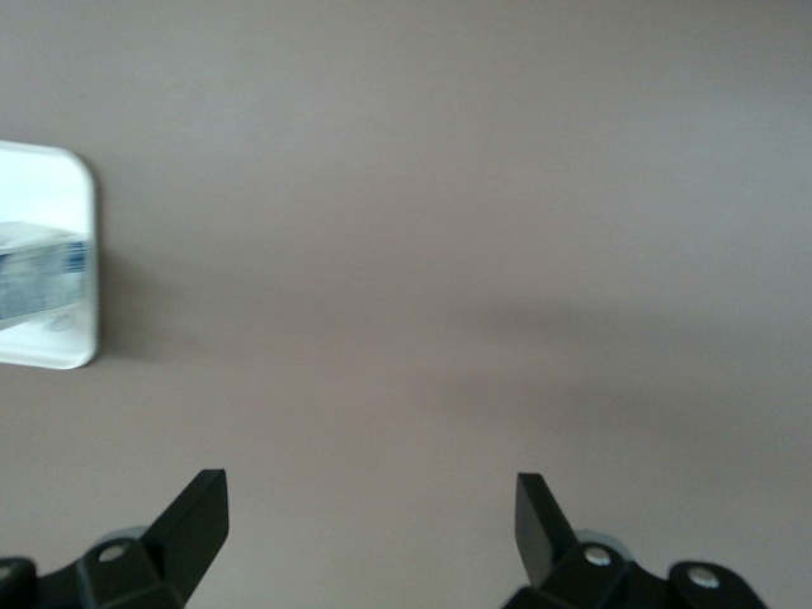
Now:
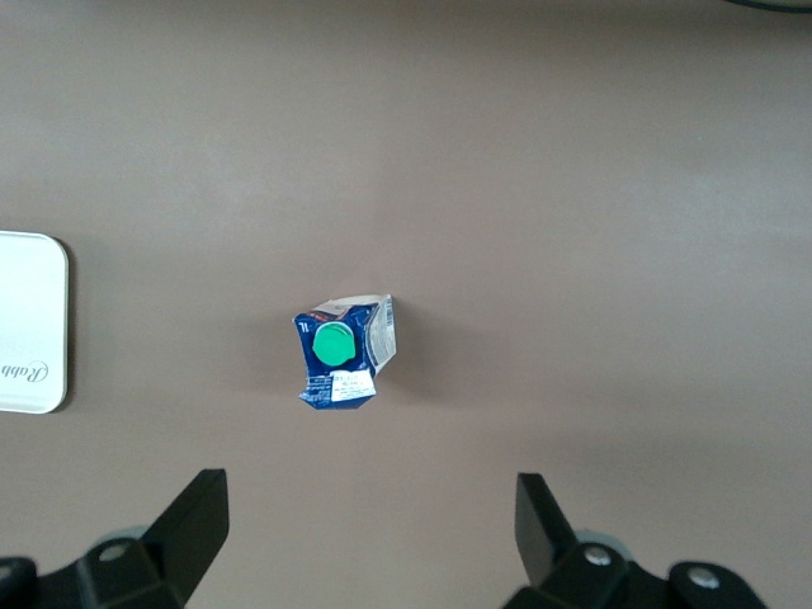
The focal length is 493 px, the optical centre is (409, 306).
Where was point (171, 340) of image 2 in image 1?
[225, 288]
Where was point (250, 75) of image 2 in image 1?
out of view
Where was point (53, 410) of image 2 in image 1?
[82, 365]
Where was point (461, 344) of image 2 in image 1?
[574, 305]
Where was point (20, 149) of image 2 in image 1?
[23, 30]
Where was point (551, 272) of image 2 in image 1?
[691, 225]
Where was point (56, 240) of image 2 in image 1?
[78, 157]
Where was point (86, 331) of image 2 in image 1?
[119, 273]
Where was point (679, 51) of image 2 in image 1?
out of view
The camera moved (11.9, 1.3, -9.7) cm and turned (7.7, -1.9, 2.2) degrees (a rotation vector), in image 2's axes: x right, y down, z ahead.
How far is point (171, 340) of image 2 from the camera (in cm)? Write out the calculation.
Same point in image 1: (225, 288)
Lens distortion: small
Without the rotation = (225, 288) rotated by (-7.7, 1.9, -2.2) degrees = (243, 361)
Disparity in x = 243 - 171 = 72 px
Pixels from centre = 243 - 409 = -166 px
Depth = (focal length · move right - pixels from centre · move ahead) / disparity = (493 · 11.9 - (-166) · (-9.7)) / 72 = (5866.7 - 1610.2) / 72 = 4256.5 / 72 = 59.1 cm
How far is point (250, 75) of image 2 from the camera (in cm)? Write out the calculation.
Same point in image 1: out of view, so can't triangulate
Depth by eye ≈ 55.4 cm
